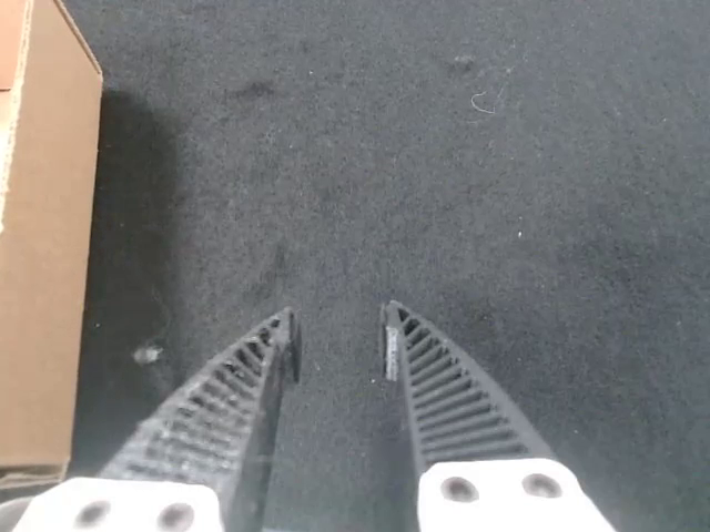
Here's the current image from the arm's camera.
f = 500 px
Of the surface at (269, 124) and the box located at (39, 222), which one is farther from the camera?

the surface at (269, 124)

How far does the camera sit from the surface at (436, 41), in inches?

8.5 inches

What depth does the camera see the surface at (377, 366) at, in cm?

16.3 centimeters

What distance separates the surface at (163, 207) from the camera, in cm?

18.3 centimeters

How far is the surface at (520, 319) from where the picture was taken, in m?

0.170 meters

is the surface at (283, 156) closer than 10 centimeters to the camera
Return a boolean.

false

